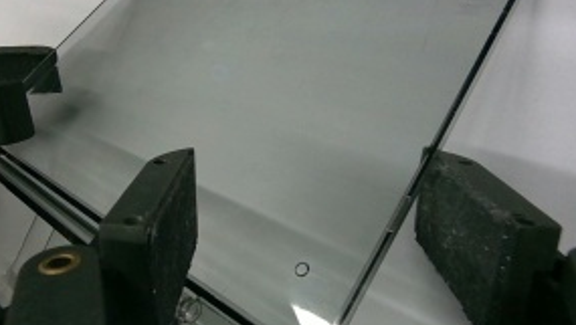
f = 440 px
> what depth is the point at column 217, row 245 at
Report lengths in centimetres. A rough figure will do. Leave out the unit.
14
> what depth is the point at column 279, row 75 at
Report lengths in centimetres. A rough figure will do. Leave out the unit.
16
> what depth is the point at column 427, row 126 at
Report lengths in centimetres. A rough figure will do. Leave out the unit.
12
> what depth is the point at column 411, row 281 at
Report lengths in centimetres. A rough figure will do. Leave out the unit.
11
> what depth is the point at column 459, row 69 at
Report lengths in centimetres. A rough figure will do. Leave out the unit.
12
